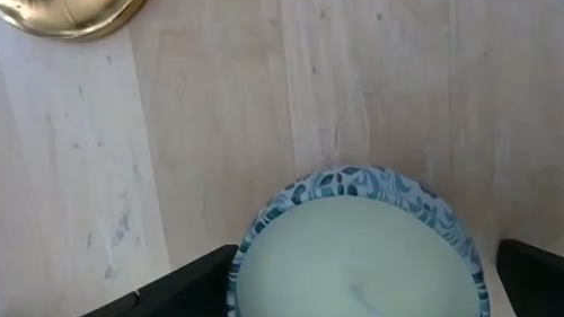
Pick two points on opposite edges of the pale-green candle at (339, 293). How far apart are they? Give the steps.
Actual span ≈ 5.7 cm
Opposite edges: (237, 293), (477, 293)
Apparent span = 477 - 237 = 240 px
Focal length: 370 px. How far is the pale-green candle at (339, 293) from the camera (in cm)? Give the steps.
Distance = focal length · actual span / apparent span = 370 · 5.7 / 240 = 8.8 cm
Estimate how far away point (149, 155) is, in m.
0.118
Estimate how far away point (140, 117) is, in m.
0.115
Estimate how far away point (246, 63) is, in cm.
10.8
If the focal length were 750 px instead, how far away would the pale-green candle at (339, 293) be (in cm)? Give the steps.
Distance = focal length · actual span / apparent span = 750 · 5.7 / 240 = 17.8 cm
